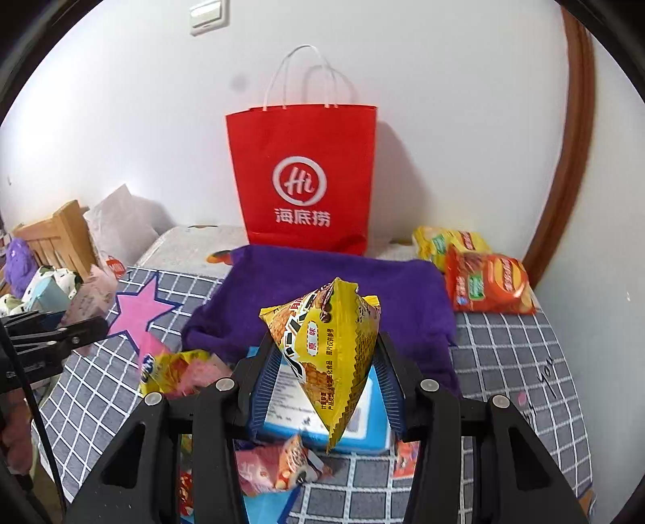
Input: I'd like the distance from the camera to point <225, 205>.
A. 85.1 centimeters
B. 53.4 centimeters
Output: B. 53.4 centimeters
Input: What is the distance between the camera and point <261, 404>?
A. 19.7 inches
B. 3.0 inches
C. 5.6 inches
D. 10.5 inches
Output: B. 3.0 inches
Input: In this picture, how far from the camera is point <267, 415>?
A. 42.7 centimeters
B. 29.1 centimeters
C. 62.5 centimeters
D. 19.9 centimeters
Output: D. 19.9 centimeters
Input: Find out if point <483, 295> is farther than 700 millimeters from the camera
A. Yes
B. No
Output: B. No
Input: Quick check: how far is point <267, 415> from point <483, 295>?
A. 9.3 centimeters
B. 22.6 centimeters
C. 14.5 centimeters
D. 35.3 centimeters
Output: D. 35.3 centimeters
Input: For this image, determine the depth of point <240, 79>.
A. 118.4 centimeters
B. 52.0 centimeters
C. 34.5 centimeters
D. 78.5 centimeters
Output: C. 34.5 centimeters
